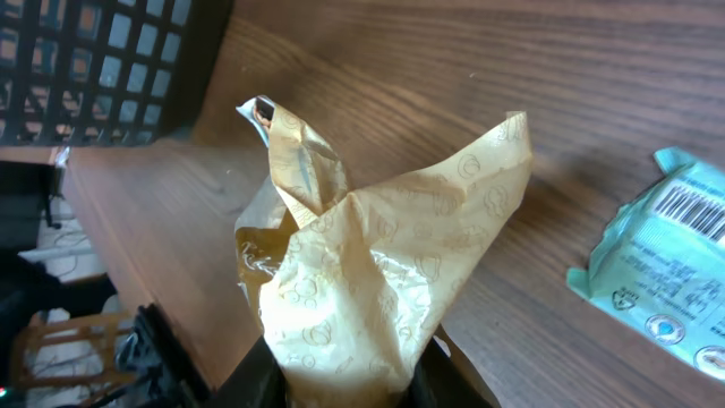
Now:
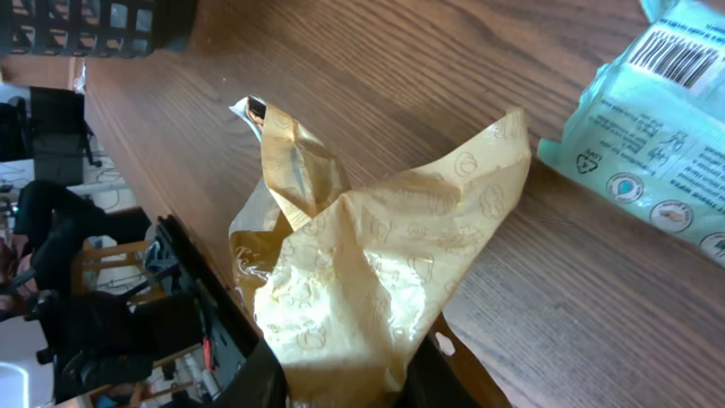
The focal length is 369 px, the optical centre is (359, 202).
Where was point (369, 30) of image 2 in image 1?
[387, 144]
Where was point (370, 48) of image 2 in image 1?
[388, 161]
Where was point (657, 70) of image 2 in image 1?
[683, 221]
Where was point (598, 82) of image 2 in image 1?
[623, 220]
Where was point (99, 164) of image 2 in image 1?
[58, 227]
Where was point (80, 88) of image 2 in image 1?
[62, 163]
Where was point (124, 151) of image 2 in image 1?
[104, 230]
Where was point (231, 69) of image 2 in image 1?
[237, 164]
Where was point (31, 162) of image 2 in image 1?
out of view
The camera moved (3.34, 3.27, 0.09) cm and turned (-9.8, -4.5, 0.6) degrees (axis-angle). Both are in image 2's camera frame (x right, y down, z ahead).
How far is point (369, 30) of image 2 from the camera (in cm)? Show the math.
Same point in image 1: (387, 144)
Lens distortion: small
Without the rotation = (387, 144) rotated by (9.8, 4.5, -0.6) degrees = (417, 75)
Parallax in x = 417 - 369 = 48 px
Pixels from centre = 417 - 359 = 58 px
Depth = (focal length · move right - pixels from centre · move ahead) / parallax = (369 · 3.34 - 58 · 0.09) / 48 = (1232.46 - 5.22) / 48 = 1227.24 / 48 = 25.6 cm
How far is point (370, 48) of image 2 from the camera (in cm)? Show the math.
Same point in image 1: (388, 161)
Lens distortion: small
Without the rotation = (388, 161) rotated by (9.8, 4.5, -0.6) degrees = (418, 94)
Parallax in x = 418 - 370 = 48 px
Pixels from centre = 418 - 359 = 59 px
Depth = (focal length · move right - pixels from centre · move ahead) / parallax = (369 · 3.34 - 59 · 0.09) / 48 = (1232.46 - 5.31) / 48 = 1227.15 / 48 = 25.6 cm
